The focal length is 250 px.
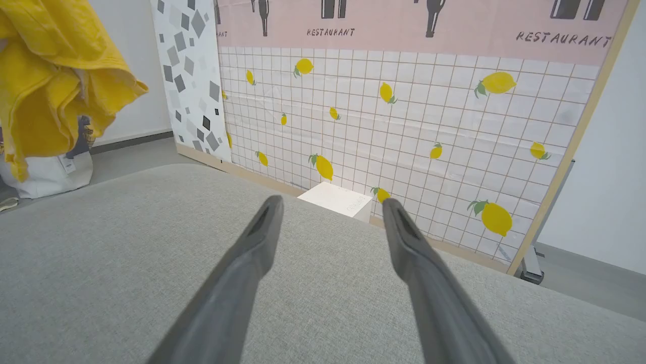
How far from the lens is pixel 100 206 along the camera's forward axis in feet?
1.25

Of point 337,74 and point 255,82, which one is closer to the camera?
point 337,74

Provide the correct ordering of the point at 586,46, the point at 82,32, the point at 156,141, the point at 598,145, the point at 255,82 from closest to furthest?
the point at 82,32
the point at 586,46
the point at 598,145
the point at 255,82
the point at 156,141

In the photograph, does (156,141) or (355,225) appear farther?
(156,141)

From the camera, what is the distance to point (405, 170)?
0.80 meters

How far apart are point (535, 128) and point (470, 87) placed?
7.19 inches

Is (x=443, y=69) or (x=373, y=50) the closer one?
(x=443, y=69)

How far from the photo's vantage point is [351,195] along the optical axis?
91.0cm

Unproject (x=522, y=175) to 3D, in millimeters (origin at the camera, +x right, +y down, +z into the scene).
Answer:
(520, -15, 627)

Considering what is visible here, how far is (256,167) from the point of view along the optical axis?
121.3cm

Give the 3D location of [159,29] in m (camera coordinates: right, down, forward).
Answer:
(-0.833, -0.781, 1.238)

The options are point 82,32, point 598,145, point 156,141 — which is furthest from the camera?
point 156,141

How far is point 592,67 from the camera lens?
49.0 centimetres

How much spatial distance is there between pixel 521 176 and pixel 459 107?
240mm

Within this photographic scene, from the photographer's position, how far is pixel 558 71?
0.52m

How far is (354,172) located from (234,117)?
2.141ft

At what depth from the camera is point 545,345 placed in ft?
0.68

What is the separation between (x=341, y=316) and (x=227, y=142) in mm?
1199

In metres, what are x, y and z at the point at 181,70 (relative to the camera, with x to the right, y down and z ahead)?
(-0.718, -0.573, 1.255)

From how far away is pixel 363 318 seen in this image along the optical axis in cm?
22.5

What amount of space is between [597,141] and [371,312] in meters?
0.86

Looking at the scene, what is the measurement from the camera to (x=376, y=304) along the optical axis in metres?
0.24

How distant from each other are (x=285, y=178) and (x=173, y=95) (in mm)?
847
